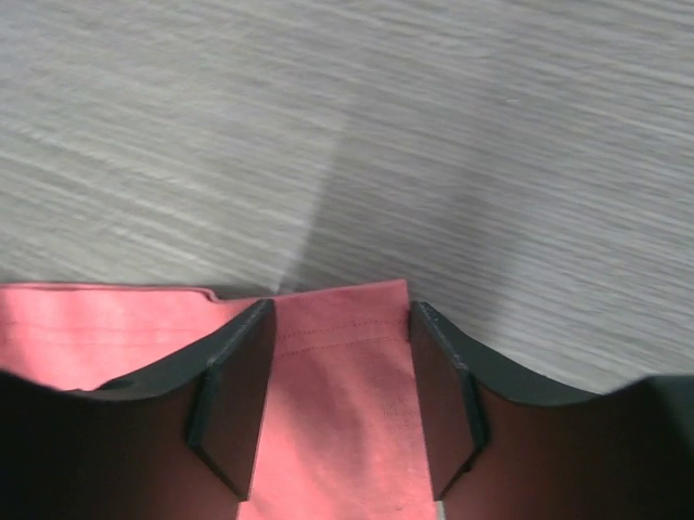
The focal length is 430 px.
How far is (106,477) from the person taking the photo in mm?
54

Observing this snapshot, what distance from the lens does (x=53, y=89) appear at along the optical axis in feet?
0.550

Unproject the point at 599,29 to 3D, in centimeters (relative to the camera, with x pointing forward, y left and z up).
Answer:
(14.0, -8.3, 7.7)

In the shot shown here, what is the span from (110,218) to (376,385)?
0.403 ft

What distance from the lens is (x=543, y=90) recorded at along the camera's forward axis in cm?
14.3

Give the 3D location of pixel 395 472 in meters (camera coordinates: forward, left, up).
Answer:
(0.154, -0.017, -0.078)

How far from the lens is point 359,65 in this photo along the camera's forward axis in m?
0.151

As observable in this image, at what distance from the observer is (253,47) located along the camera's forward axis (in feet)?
0.511

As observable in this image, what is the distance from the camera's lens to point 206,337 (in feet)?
0.348

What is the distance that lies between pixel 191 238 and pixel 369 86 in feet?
0.288

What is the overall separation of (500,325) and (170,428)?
0.117 metres

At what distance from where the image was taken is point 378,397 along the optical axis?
154mm

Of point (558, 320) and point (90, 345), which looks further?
point (90, 345)

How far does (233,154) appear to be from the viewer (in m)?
0.159

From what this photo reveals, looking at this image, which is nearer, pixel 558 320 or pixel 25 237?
pixel 558 320

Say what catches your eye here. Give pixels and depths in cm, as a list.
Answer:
- sleeve hem [342,325]: 15.4 cm

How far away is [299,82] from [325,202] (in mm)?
45
